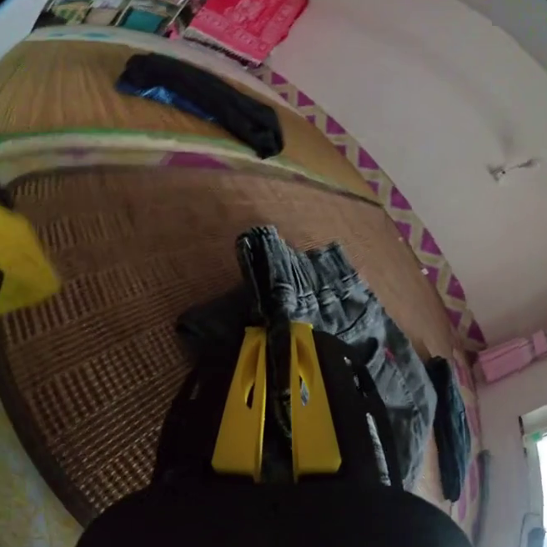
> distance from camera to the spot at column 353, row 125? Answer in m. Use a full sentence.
The distance between the camera and the spot at column 353, row 125 comes out to 2.03 m.
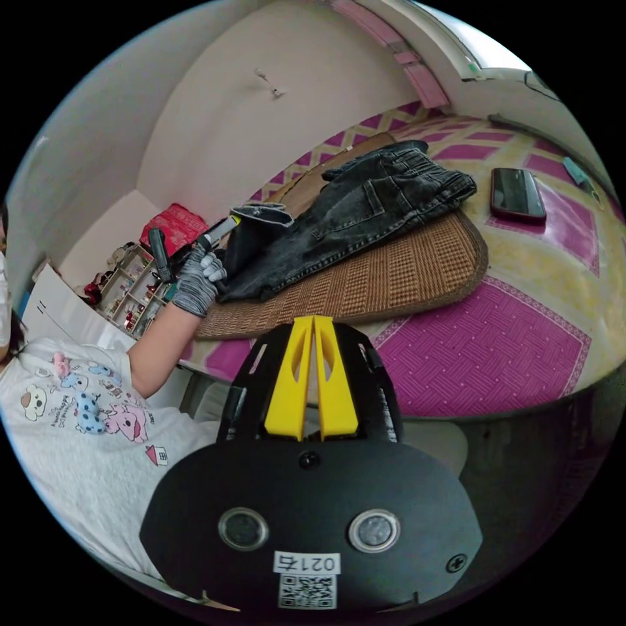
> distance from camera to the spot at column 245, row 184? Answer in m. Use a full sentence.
The distance between the camera and the spot at column 245, row 184 comes out to 2.22 m.
